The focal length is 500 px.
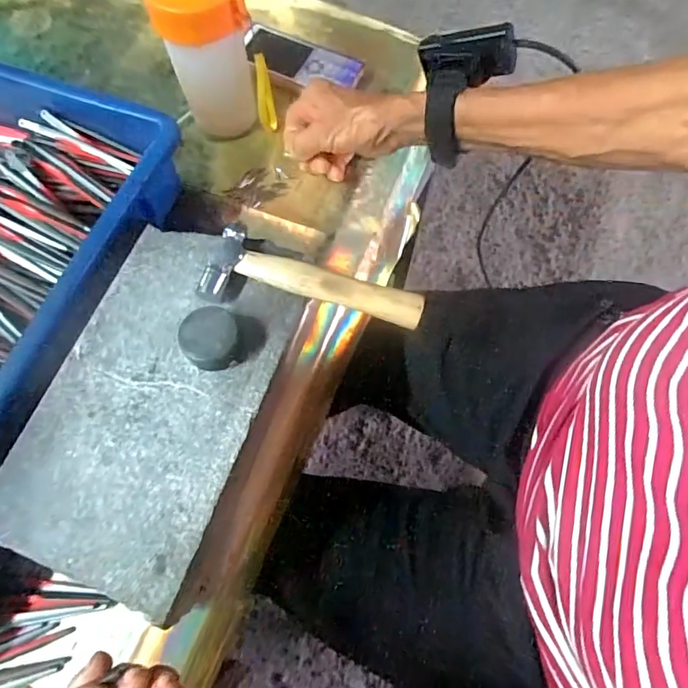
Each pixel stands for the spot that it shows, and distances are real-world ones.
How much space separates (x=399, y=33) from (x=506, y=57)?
0.643 feet

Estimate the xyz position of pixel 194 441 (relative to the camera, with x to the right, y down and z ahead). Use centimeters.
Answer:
(-9.4, 6.1, 31.3)

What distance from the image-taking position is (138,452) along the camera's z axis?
31.0cm

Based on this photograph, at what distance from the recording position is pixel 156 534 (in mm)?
293

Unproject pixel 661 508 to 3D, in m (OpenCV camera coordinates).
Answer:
(0.143, 0.074, 0.225)

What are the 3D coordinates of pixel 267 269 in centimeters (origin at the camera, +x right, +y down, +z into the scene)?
(-5.2, -5.1, 34.3)

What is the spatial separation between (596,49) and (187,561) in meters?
1.505

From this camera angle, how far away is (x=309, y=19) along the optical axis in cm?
51.7

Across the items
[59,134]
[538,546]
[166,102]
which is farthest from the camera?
[166,102]

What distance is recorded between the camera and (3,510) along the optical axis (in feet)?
0.966

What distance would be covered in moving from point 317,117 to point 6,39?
36.2cm

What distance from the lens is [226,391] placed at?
32.5cm

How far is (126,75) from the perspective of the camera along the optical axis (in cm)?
49.3

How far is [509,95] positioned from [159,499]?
13.71 inches

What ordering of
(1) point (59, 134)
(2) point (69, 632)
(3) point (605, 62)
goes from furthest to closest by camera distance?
(3) point (605, 62) → (1) point (59, 134) → (2) point (69, 632)

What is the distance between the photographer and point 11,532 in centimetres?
29.1

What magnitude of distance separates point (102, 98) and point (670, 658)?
48.8cm

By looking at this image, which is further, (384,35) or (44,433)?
(384,35)

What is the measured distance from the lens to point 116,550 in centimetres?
28.9

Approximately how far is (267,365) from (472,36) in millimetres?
279

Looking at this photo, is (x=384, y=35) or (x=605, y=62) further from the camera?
(x=605, y=62)

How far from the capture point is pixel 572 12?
1323 mm

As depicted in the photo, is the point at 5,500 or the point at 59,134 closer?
the point at 5,500
